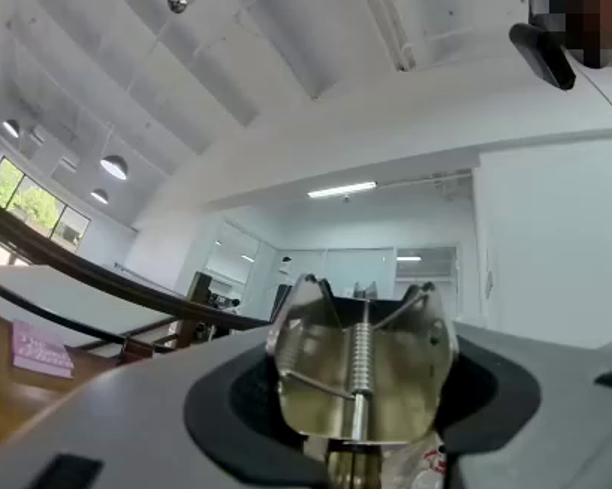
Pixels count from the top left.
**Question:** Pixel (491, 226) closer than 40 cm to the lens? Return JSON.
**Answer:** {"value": false}

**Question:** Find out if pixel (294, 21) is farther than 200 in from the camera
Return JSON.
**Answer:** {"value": false}

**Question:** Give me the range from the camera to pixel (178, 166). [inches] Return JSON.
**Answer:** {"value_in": 201.2}

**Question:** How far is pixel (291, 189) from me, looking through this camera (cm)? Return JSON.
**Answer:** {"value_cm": 218.4}

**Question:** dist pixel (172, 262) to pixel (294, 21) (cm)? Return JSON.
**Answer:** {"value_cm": 385.5}

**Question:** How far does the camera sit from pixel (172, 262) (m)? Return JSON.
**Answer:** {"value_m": 3.722}

